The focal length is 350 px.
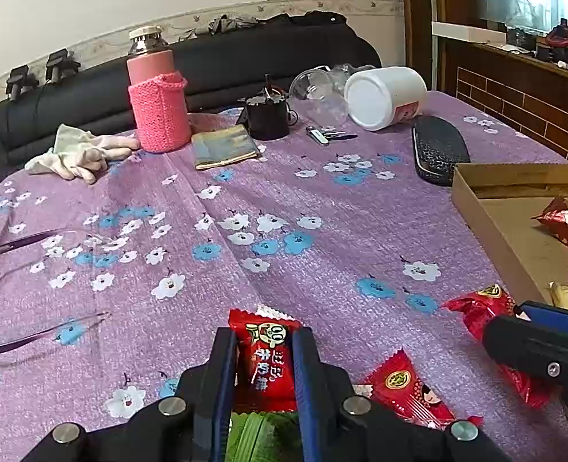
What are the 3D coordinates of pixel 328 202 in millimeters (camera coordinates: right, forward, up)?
(41, 326, 26)

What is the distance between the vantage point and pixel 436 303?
0.221 meters

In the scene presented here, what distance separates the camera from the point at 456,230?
282 mm

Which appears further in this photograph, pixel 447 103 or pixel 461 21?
pixel 461 21

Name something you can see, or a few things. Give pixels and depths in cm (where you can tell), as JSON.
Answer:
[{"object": "black glasses case", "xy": [439, 150]}, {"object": "notebook", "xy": [224, 147], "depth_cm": 45.5}, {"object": "red snack packet", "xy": [262, 360], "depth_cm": 11.1}, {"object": "tipped white jar", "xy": [384, 95], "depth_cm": 42.9}, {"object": "pink knitted bottle", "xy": [158, 107], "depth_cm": 44.7}]

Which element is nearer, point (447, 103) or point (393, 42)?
point (447, 103)

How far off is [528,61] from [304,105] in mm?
838

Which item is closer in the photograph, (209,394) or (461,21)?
(209,394)

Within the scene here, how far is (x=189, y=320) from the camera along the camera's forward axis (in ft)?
0.748

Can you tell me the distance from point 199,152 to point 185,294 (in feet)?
0.832

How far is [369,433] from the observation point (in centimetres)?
6.8

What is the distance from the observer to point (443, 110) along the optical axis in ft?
1.738

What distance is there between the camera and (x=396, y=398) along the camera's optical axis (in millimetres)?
157

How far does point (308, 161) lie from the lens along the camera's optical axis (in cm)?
41.0

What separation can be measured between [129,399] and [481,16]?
5.473ft

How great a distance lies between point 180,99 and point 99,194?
0.181m

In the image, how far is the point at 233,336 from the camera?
112 mm

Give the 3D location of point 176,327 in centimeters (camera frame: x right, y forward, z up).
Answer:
(-7.2, 22.3, -6.5)
